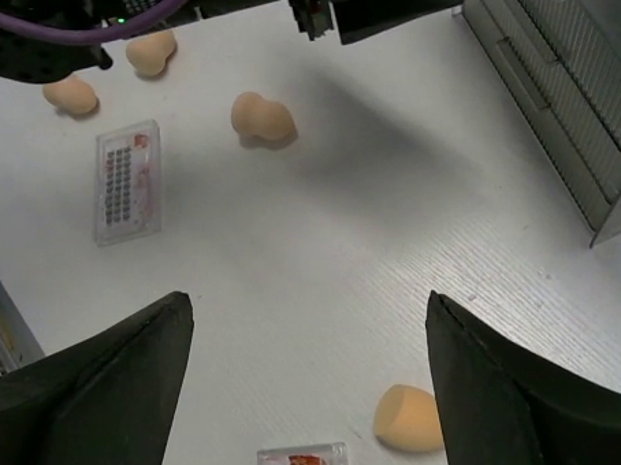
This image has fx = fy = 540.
### What's the straight distance from the point at (553, 313) over to the point at (81, 60) (mm)?
348 mm

### What's the straight distance from the point at (58, 446) over to the point at (235, 45) (mm)?
522 mm

### What's the straight distance from the point at (300, 93) over to the point at (337, 220) (mm)?
138 mm

